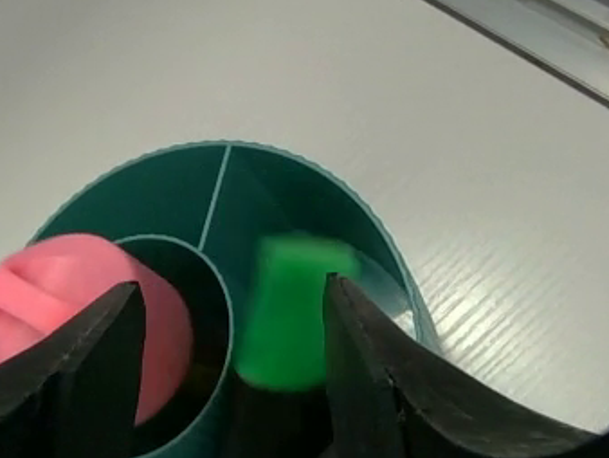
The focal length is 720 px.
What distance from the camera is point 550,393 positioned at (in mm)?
260

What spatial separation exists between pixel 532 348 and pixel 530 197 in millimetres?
62

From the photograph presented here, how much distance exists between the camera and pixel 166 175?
24.9 centimetres

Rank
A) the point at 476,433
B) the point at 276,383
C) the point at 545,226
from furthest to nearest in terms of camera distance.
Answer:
1. the point at 545,226
2. the point at 276,383
3. the point at 476,433

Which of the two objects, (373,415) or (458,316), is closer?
(373,415)

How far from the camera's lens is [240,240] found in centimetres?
23.2

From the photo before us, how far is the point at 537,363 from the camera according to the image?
265 mm

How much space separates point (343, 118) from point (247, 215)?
0.12 meters

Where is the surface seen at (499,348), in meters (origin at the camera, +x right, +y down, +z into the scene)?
(0.072, 0.044, 0.271)

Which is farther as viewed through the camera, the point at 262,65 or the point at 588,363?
the point at 262,65

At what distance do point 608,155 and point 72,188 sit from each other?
0.26m

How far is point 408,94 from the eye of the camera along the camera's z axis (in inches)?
12.92

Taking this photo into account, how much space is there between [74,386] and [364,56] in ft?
0.90

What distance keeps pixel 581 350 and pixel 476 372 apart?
0.04 metres

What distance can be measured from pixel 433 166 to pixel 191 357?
0.547 feet

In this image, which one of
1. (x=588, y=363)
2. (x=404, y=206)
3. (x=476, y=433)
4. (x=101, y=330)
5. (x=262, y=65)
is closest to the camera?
(x=476, y=433)

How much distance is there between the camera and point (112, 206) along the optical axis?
25.3 cm

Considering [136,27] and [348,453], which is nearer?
[348,453]

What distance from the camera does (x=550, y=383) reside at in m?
0.26

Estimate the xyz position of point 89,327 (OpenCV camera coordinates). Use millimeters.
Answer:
(-35, 16, 115)

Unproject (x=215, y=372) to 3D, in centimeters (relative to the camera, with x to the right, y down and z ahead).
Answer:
(-2.3, 3.7, 18.4)

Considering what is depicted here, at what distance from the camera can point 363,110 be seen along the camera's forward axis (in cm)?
33.2

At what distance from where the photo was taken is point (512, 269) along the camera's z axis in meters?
0.28
